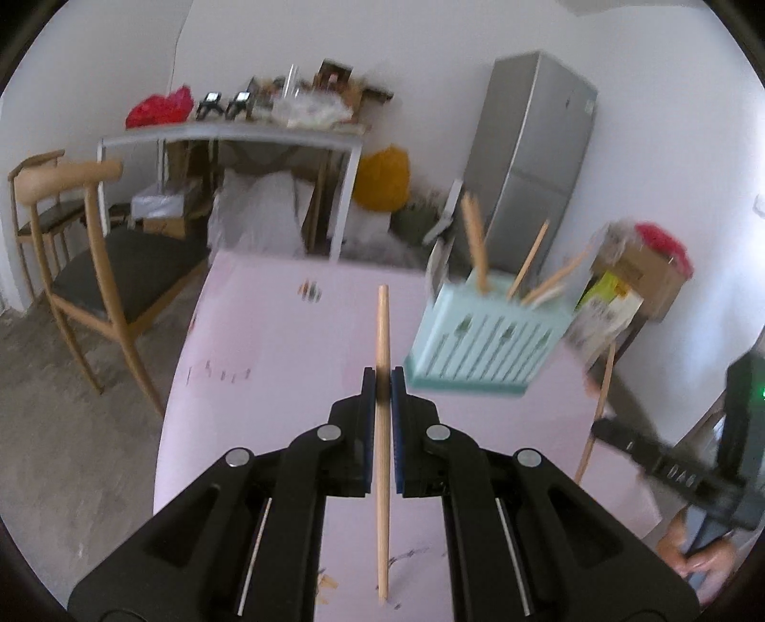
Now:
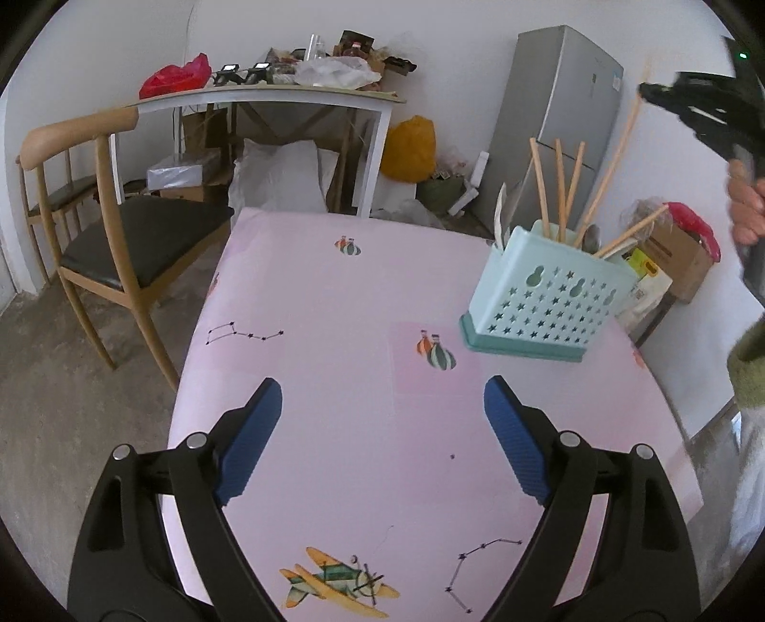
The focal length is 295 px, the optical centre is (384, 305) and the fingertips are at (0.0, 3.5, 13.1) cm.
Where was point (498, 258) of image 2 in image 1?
[431, 309]
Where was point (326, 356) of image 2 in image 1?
[286, 394]
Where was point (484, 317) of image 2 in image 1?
[420, 362]
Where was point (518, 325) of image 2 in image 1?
[452, 368]
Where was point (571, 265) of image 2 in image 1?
[500, 312]
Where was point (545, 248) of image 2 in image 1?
[472, 299]
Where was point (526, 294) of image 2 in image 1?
[458, 340]
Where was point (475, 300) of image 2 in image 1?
[416, 345]
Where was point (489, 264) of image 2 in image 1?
[425, 314]
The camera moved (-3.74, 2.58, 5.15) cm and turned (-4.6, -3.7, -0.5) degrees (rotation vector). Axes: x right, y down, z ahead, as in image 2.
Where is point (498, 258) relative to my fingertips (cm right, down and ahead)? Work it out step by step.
Match in image 1: (431, 309)
Lens distortion: too large to triangulate
Estimated depth: about 27.8 cm
Right of the camera: about 11.5 cm
Down from the camera: about -4.8 cm
Offset = (right, down, depth) - fingertips = (11.5, -4.8, 27.8) - (0.0, 3.5, 13.1) = (11.5, -8.3, 14.7) cm
If I closed now, would that point be between the fingertips? no
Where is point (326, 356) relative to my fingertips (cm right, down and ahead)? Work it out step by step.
Match in image 1: (286, 394)
Lens distortion: too large to triangulate
Estimated depth: about 27.3 cm
Right of the camera = (x - centre x) * depth / focal length = (326 - 384) * 27.3 / 295 = -5.4 cm
Down from the camera = (y - centre y) * depth / focal length = (356 - 305) * 27.3 / 295 = 4.7 cm
Offset = (right, down, depth) - fingertips = (-5.4, 4.7, 27.3) - (0.0, 3.5, 13.1) = (-5.4, 1.2, 14.2) cm
If I closed now, would that point be between the fingertips? no
